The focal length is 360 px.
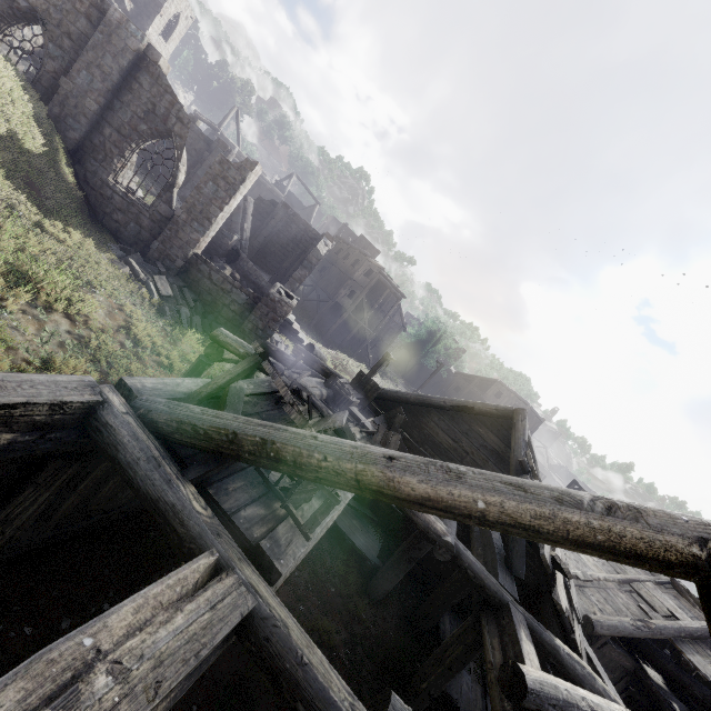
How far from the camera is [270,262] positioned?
33.9m

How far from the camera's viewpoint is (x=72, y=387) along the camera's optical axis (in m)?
3.50

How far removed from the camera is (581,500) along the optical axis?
2623 mm

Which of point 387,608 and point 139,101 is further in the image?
point 139,101

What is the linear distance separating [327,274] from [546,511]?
3842 centimetres

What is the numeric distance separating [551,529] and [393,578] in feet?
27.7

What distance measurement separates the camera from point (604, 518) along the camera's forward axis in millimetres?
2512

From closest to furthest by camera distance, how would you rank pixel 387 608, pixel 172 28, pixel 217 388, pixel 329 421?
1. pixel 217 388
2. pixel 329 421
3. pixel 387 608
4. pixel 172 28

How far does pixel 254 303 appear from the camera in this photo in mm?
16078

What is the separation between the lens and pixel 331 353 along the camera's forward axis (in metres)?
35.8

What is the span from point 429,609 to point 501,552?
271 cm

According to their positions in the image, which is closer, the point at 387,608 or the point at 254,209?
the point at 387,608

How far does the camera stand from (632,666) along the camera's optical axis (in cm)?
1262

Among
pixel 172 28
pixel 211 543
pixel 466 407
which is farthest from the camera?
pixel 172 28

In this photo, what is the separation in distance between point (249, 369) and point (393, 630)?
28.7 ft

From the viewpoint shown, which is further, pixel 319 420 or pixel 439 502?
pixel 319 420

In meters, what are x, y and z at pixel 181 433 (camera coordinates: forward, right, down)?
(3.56, -1.74, 0.79)

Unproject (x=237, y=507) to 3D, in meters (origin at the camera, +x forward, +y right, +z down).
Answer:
(3.95, -1.31, 1.68)

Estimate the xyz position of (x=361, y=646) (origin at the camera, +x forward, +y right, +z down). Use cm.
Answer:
(819, 14, 669)

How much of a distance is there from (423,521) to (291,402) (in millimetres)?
4658

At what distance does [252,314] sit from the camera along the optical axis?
15938 mm

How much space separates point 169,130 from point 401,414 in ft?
46.2

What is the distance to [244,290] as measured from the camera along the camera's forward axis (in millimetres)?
15883
